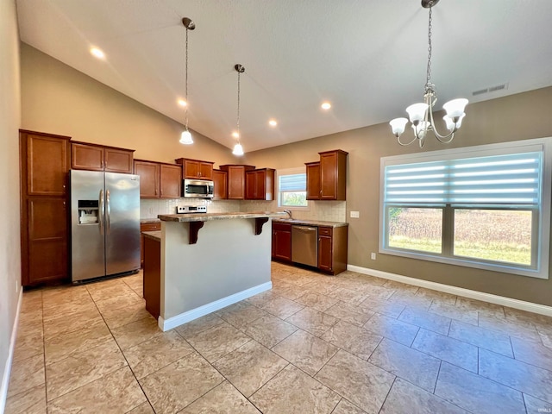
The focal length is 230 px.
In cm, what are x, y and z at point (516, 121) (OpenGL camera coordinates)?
(315, 112, -300)

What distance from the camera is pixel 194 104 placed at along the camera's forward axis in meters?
4.60

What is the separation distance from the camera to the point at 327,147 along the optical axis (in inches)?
194

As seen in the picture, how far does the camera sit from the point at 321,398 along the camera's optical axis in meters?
1.61

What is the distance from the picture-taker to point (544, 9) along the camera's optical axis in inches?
78.7

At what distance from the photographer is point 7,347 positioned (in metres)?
1.80

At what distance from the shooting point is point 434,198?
363 centimetres

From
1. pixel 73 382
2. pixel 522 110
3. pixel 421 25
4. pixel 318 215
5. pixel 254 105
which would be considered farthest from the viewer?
pixel 318 215

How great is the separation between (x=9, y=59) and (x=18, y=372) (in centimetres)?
295

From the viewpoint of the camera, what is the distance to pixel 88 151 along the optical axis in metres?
3.80

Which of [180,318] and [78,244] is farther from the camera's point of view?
[78,244]

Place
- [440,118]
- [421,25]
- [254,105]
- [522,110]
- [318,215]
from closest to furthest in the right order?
[421,25]
[522,110]
[440,118]
[254,105]
[318,215]

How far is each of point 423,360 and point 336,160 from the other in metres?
3.29

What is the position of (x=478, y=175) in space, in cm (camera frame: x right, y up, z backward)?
(289, 45, -326)

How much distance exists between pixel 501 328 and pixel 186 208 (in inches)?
219

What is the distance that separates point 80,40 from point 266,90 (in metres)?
2.81

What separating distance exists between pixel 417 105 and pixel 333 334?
7.74 feet

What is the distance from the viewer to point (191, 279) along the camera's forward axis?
104 inches

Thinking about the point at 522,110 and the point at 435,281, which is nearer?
the point at 522,110

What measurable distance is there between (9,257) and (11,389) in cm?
115

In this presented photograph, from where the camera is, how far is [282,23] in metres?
2.54

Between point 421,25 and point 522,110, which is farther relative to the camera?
point 522,110

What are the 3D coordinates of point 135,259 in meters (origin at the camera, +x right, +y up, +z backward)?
(-2.59, -0.96, -4.22)
